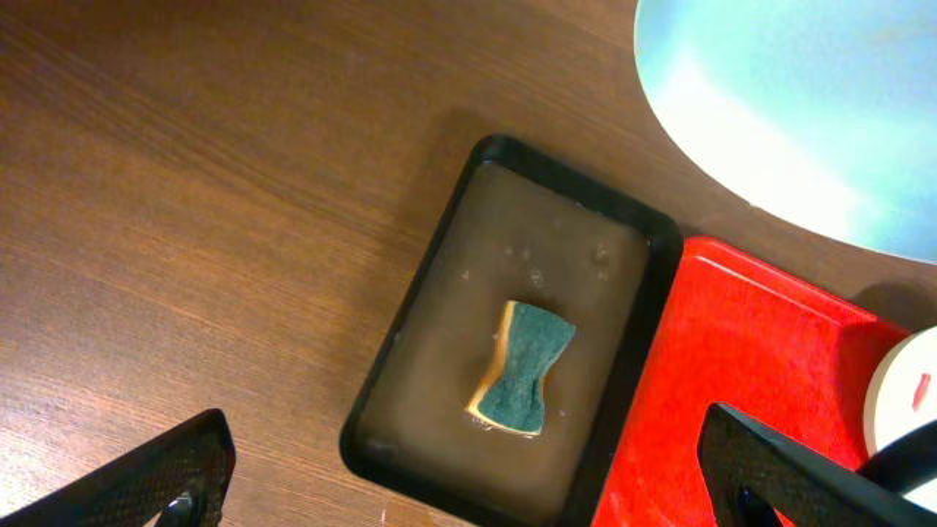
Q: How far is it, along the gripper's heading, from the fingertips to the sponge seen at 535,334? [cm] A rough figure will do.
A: 24 centimeters
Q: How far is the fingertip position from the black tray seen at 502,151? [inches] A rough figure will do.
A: 13 inches
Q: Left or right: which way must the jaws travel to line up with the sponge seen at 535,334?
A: Right
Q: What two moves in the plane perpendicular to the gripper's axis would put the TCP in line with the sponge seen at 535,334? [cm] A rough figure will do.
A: Right 5 centimeters / down 14 centimeters
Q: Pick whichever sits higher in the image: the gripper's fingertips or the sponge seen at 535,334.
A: The sponge seen at 535,334
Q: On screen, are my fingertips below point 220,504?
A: No
